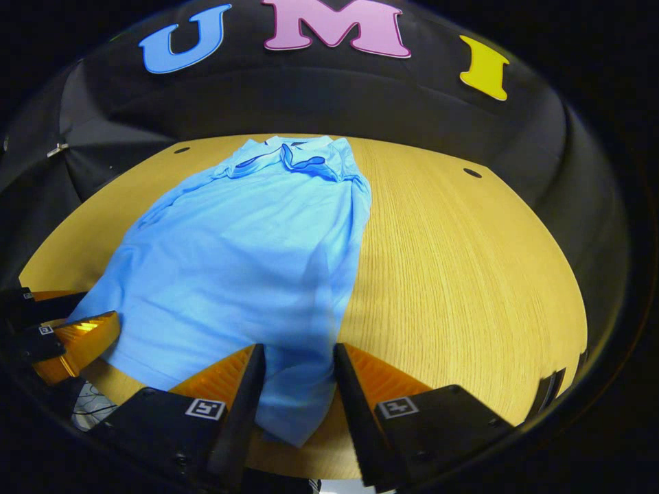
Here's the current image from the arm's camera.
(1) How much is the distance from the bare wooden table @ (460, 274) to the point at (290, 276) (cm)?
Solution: Looks like 18.5 cm.
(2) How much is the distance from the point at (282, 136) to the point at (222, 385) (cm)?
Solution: Looks like 68.5 cm.
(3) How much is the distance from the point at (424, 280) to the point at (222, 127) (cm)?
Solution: Looks like 73.3 cm.
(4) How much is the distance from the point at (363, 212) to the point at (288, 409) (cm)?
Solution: Looks like 24.5 cm.
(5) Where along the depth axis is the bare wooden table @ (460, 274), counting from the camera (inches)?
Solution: Maybe 8.4 in.
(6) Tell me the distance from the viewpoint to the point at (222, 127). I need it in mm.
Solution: Somewhere near 555 mm.
